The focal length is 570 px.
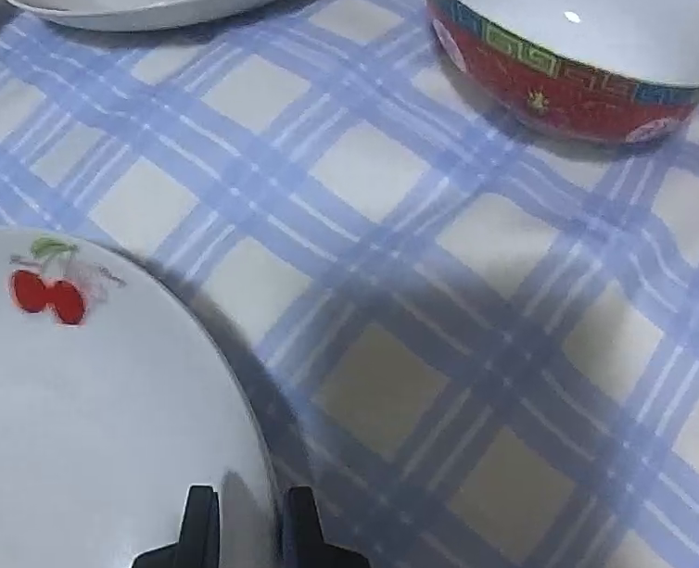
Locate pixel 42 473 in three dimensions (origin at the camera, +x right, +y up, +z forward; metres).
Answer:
(-0.089, -0.054, 0.142)

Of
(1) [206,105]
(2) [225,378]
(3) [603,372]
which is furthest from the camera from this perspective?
(1) [206,105]

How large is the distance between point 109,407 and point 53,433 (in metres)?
0.022

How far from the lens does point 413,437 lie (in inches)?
5.96

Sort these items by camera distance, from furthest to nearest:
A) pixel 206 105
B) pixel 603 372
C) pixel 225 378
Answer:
pixel 206 105 > pixel 603 372 > pixel 225 378

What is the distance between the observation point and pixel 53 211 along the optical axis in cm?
18.3

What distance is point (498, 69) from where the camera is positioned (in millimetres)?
163

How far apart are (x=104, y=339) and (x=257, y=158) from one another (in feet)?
0.260

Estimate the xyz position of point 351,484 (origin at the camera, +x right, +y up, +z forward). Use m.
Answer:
(0.002, -0.053, 0.146)

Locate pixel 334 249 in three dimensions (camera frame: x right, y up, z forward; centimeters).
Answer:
(-0.5, 1.0, 17.4)

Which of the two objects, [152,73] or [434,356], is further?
[152,73]

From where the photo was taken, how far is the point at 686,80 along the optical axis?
17.5cm

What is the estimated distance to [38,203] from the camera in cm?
18.6

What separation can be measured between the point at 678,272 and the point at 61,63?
10.13 inches

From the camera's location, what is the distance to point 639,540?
138mm

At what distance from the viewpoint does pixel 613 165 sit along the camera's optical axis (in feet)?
0.618

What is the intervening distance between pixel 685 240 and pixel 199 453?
0.168 m

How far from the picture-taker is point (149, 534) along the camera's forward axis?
0.437 ft

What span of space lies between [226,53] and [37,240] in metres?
0.108

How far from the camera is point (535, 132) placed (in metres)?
0.197

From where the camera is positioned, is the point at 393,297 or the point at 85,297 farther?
the point at 393,297

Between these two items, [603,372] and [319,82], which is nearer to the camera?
[603,372]

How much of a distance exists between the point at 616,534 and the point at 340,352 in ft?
0.318
